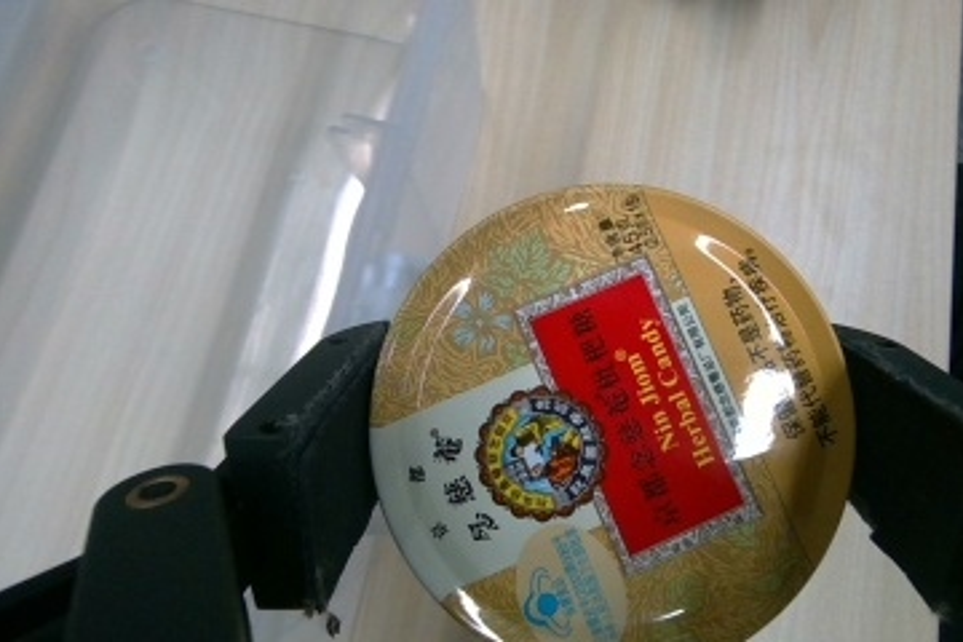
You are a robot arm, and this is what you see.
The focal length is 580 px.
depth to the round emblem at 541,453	7.8 cm
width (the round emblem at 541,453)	1.7 cm
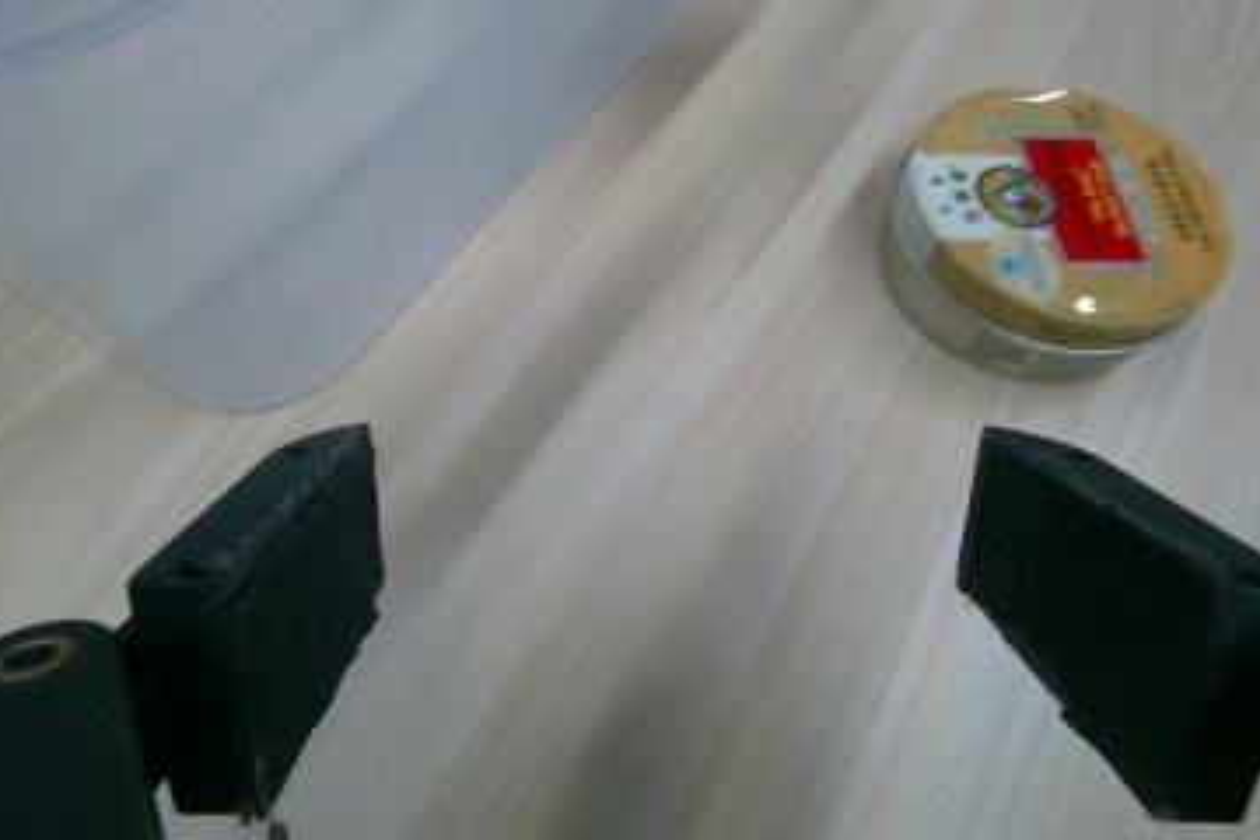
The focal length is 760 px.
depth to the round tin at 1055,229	16.2 cm
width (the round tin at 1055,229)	6.6 cm
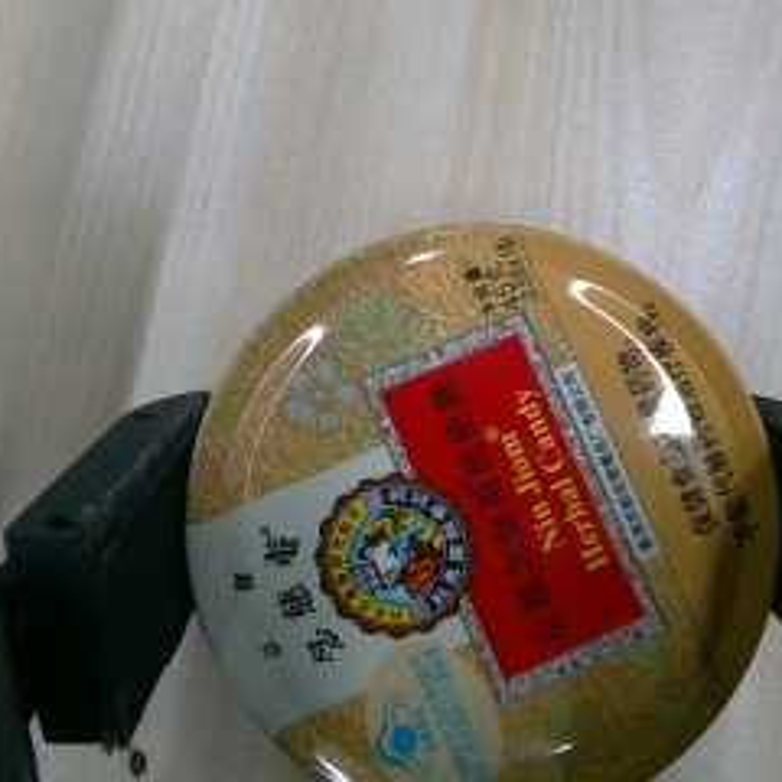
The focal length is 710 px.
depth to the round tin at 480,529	7.2 cm
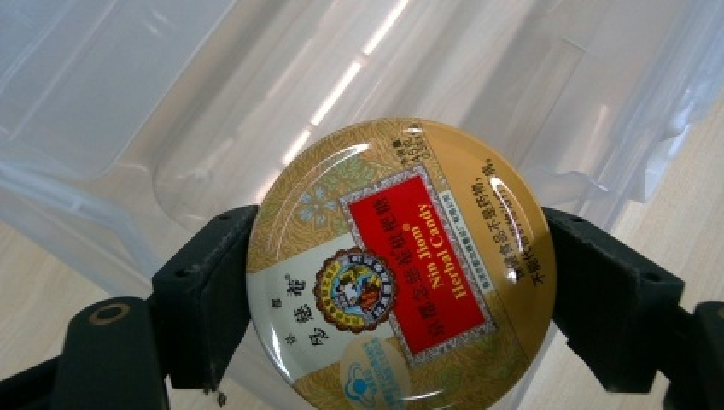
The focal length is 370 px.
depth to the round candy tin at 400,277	7.8 cm
